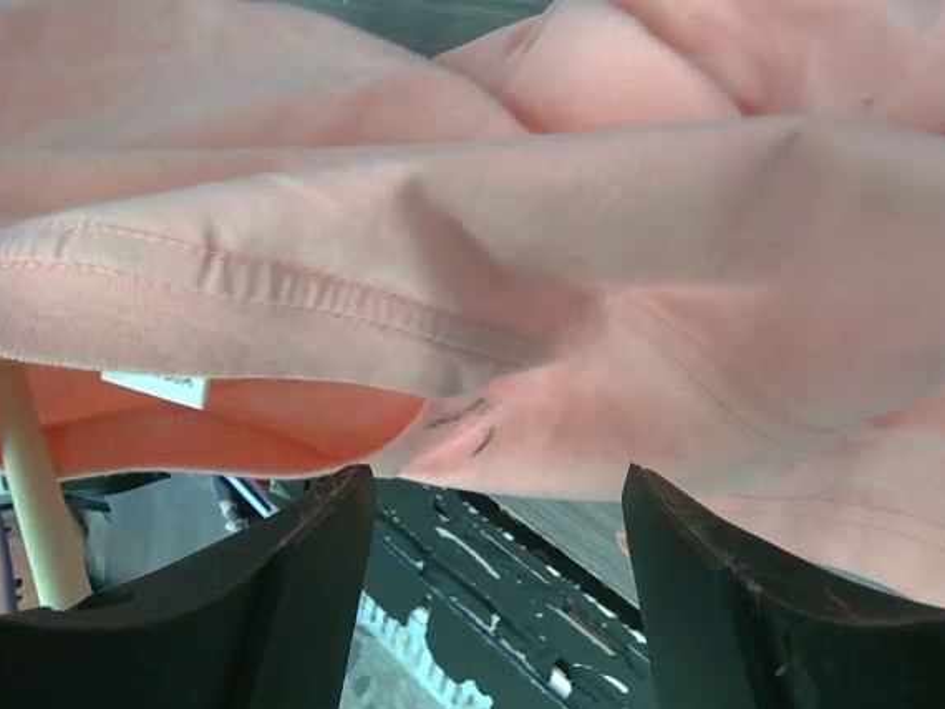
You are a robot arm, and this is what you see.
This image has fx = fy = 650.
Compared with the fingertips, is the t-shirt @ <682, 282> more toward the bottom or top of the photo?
top
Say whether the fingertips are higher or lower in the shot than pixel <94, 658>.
higher
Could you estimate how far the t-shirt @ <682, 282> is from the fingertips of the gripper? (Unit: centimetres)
7
